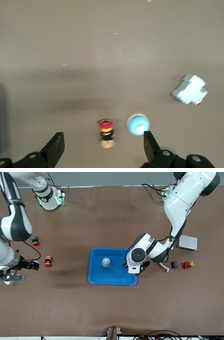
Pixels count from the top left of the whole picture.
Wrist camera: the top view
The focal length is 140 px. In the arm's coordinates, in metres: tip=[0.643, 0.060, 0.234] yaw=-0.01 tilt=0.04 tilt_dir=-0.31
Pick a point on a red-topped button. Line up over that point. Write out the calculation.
Red-topped button: pixel (106, 133)
Spot straight below the gripper: (104, 94)
Offset right in the image ≈ 0.002 m
Offset up in the image ≈ -0.108 m
Image right, in the arm's axes = (cos(yaw), sin(yaw)) = (cos(-0.01), sin(-0.01)) = (1.000, -0.010)
Image up, in the arm's axes = (-sin(yaw), cos(yaw)) = (0.010, 1.000)
Move = offset right · image right + offset up · image up = 0.002 · (1.000, -0.010) + (-0.108) · (0.010, 1.000) = (0.001, -0.108) m
Goal = tip + move = (0.643, 0.060) + (0.001, -0.108) = (0.644, -0.048) m
Distance to move = √(0.001² + (-0.108)²) = 0.108 m
Lined up before moving (within 0.02 m)? 0.108 ≥ 0.02, so no
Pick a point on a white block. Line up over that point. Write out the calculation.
White block: pixel (189, 90)
Spot straight below the gripper: (104, 94)
Offset right in the image ≈ 0.239 m
Offset up in the image ≈ 0.014 m
Image right, in the arm's axes = (cos(yaw), sin(yaw)) = (cos(-0.01), sin(-0.01)) = (1.000, -0.010)
Image up, in the arm's axes = (-sin(yaw), cos(yaw)) = (0.010, 1.000)
Move = offset right · image right + offset up · image up = 0.239 · (1.000, -0.010) + 0.014 · (0.010, 1.000) = (0.239, 0.012) m
Goal = tip + move = (0.643, 0.060) + (0.239, 0.012) = (0.882, 0.072) m
Distance to move = √(0.239² + 0.012²) = 0.239 m
Lined up before moving (within 0.02 m)? 0.239 ≥ 0.02, so no
